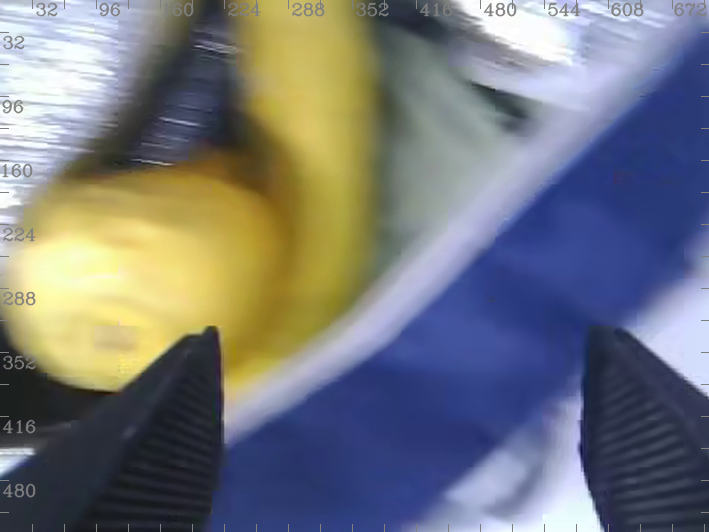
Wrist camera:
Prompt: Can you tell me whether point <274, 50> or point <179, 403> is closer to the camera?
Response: point <179, 403>

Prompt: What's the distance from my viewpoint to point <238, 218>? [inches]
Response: about 8.6 inches

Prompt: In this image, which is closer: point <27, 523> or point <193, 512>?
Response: point <27, 523>

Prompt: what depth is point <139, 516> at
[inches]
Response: about 3.6 inches

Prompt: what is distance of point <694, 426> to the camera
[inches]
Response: about 3.4 inches

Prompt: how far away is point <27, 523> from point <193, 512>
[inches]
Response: about 1.7 inches

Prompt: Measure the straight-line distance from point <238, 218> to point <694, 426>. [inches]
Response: about 6.2 inches

